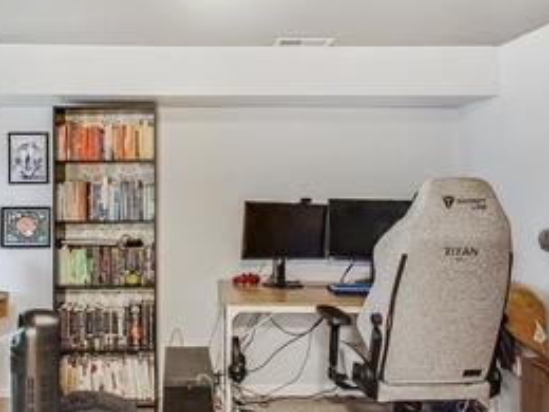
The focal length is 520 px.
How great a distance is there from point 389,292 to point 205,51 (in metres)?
1.72

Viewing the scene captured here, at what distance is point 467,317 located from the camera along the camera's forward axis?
2249 millimetres

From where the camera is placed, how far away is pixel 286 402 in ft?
11.1

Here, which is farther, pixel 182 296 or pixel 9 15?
pixel 182 296

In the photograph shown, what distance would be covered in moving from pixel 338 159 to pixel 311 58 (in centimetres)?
72

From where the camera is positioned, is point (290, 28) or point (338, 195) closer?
point (290, 28)

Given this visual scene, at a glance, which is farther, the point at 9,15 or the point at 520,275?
the point at 520,275

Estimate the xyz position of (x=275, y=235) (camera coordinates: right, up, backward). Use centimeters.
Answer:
(-2, -20, -326)

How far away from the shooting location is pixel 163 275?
11.0 feet

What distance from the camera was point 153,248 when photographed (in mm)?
3247

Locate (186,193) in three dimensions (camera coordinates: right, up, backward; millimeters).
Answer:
(-597, 69, -3392)

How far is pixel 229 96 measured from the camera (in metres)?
3.12

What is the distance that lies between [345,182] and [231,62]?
1.09m

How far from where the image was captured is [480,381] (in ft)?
7.66

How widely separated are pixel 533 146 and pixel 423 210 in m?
1.20

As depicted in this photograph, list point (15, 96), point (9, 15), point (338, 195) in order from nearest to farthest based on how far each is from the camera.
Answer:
point (9, 15) < point (15, 96) < point (338, 195)

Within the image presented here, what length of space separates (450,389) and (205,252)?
1701mm

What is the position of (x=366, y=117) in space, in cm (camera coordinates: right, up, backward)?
(55, 55, -363)

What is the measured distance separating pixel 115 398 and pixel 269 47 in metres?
2.33

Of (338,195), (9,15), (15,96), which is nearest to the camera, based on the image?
(9,15)

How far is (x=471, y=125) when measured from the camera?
358 centimetres

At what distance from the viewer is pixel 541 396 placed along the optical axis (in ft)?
8.46

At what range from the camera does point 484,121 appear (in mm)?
3454
